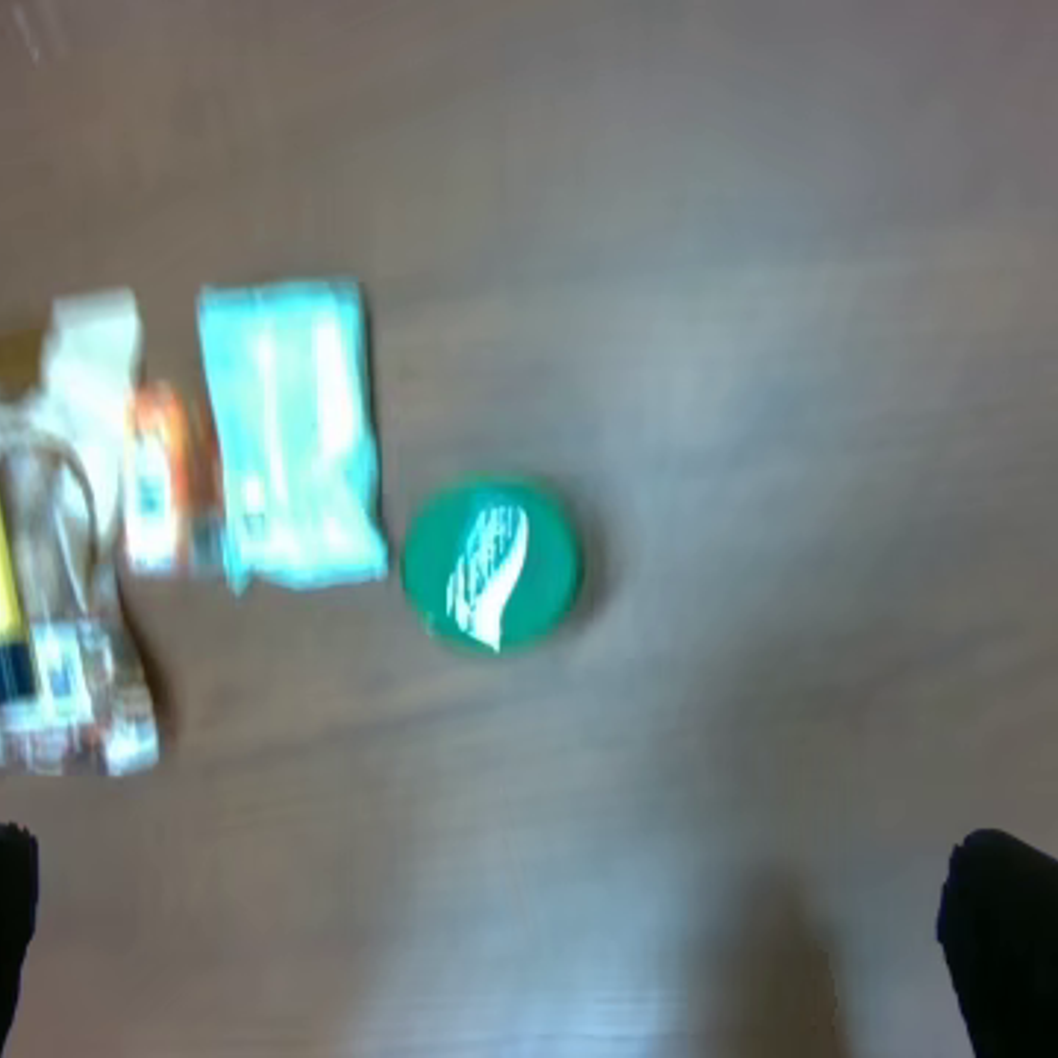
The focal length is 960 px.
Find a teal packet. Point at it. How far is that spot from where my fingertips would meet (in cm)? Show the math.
Where the fingertips would meet: pixel (489, 875), depth ≈ 9.5 cm
Teal packet: pixel (280, 333), depth ≈ 41.8 cm
Forward = object depth − fingertip depth = 41.8 − 9.5 = 32.3 cm
Right of the fingertips ≈ -9.2 cm
Down from the fingertips ≈ -11.9 cm
Distance = √(forward² + right² + down²) = √(32.3² + (-9.2)² + (-11.9)²) = 35.6 cm
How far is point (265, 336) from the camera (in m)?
0.420
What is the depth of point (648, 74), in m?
0.411
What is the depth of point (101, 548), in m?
0.455
